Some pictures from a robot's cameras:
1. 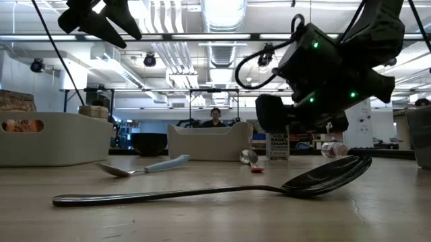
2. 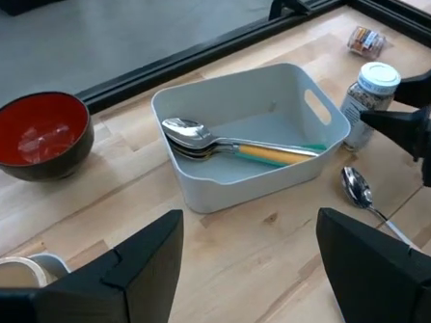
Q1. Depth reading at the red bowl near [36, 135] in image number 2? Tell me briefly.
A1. 378 mm, roughly.

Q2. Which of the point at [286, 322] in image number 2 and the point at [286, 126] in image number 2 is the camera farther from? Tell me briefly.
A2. The point at [286, 126] in image number 2 sits farther back.

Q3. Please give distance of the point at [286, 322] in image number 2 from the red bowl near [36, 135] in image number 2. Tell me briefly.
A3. About 347 mm, straight-line.

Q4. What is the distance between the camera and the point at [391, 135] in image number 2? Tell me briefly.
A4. Roughly 344 mm.

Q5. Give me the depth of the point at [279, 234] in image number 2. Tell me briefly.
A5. That's 343 mm.

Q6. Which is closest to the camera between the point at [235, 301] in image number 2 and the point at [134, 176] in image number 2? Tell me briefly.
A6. The closer one is the point at [235, 301] in image number 2.

